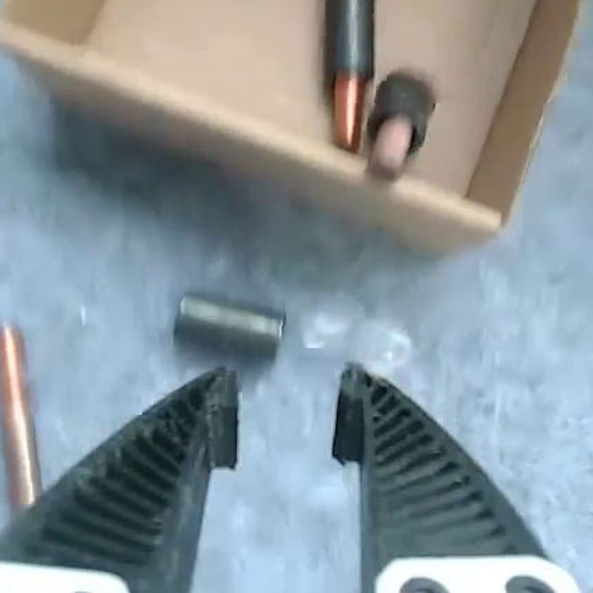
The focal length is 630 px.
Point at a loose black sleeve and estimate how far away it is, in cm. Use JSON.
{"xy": [231, 326], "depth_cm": 19.9}
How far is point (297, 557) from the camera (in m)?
0.204
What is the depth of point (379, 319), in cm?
21.6
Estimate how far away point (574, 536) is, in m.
0.209
